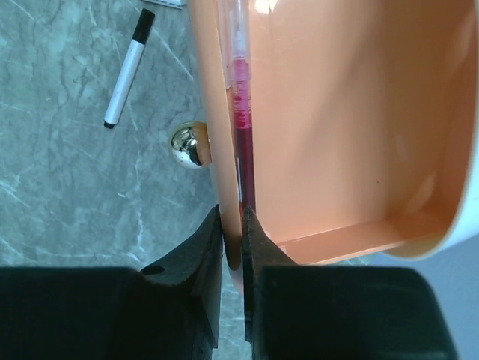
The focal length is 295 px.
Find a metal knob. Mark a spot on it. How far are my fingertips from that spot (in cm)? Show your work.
Where the fingertips would meet: at (234, 215), depth: about 14.9 cm
Metal knob: at (188, 145), depth: about 14.5 cm
Forward = object depth - fingertip depth = 14.5 - 14.9 = -0.4 cm
Right of the fingertips: about -2.2 cm
Down from the fingertips: about -3.5 cm
Straight-line distance = sqrt(forward^2 + right^2 + down^2) = sqrt((-0.4)^2 + (-2.2)^2 + (-3.5)^2) = 4.2 cm
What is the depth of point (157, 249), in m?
0.395
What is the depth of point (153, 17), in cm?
28.3
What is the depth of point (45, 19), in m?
0.265
